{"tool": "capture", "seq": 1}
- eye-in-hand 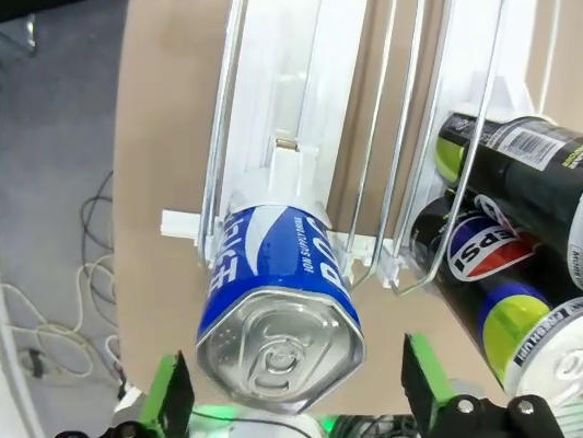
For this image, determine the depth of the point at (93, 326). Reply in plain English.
Looks like 51.3 in.
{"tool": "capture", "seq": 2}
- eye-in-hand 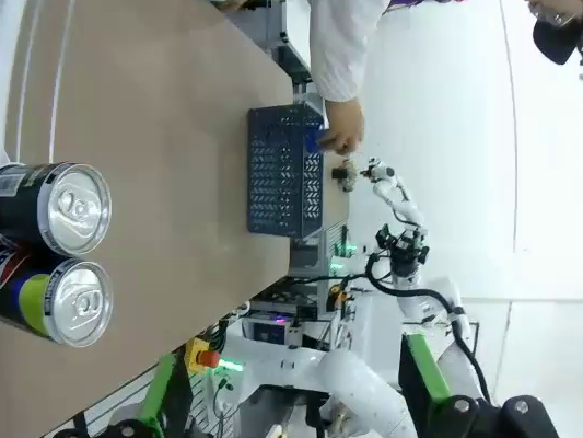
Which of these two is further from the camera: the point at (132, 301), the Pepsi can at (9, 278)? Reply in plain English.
Looks like the point at (132, 301).
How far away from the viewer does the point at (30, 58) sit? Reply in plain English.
That's 11.9 in.
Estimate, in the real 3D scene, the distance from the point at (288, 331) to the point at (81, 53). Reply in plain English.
I get 113.1 in.
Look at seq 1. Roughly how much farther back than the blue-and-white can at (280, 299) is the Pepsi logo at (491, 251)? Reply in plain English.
Estimated 2.4 in.
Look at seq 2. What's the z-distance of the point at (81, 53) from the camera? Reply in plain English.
Roughly 14.5 in from the viewpoint.
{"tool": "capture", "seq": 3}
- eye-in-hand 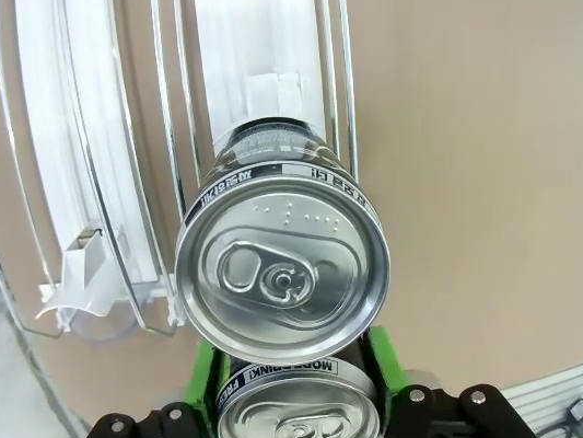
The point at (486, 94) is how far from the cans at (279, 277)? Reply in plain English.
About 8.2 in apart.
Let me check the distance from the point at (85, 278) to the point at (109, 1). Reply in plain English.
It comes to 6.3 in.
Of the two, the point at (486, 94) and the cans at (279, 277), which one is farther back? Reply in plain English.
The point at (486, 94) is farther.
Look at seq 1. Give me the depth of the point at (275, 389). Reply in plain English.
The depth is 4.7 in.
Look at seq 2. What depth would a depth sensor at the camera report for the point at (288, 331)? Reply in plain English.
Around 119.2 in.
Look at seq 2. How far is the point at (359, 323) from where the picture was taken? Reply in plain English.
It's about 113.1 in away.
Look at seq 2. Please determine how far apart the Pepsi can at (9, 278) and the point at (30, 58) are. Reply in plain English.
approx 9.0 in
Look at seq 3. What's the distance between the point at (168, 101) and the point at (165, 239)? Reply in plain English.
roughly 3.4 in
